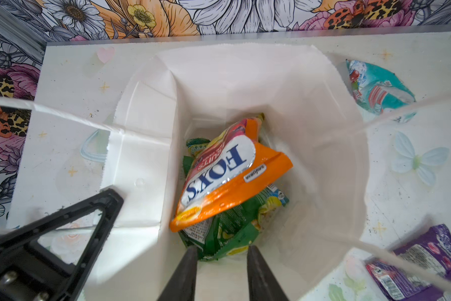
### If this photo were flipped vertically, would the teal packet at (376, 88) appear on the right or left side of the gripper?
right

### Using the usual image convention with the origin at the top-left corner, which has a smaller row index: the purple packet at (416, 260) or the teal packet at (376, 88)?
the teal packet

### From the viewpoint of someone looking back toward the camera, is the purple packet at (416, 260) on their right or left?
left

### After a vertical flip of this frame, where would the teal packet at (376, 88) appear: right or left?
right

